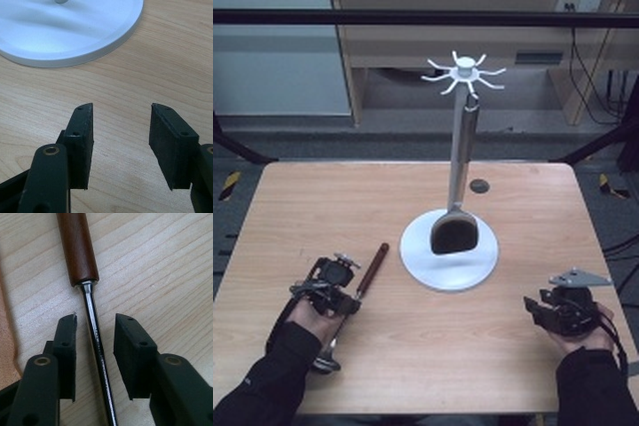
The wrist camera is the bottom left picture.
[request] Tell me: the spot at pixel [154, 253] or the dark wooden handle near [78, 246], which is nearer the camera?
[reply] The dark wooden handle near [78, 246].
[request] Say the depth of the spot at pixel [44, 313].
[reply] 11.8 cm.
[request] I need to know which is nearer the camera, the thin metal shaft near [96, 342] or the spot at pixel [2, 247].
[reply] The thin metal shaft near [96, 342].
[request] dist the dark wooden handle near [78, 246] to the thin metal shaft near [96, 342]?
[reply] 5.7 cm.
[request] Depth to the spot at pixel [46, 381], please.
[reply] 5.8 cm.
[request] how far away is the spot at pixel [172, 339] from the camera in this shot
[reply] 13.2 cm.
[request] Please give distance of the spot at pixel [209, 333] from the spot at pixel [2, 247].
[reply] 14.7 cm.
[request] Estimate the true distance between the spot at pixel [154, 253] and the spot at pixel [11, 223].
[reply] 9.8 cm.
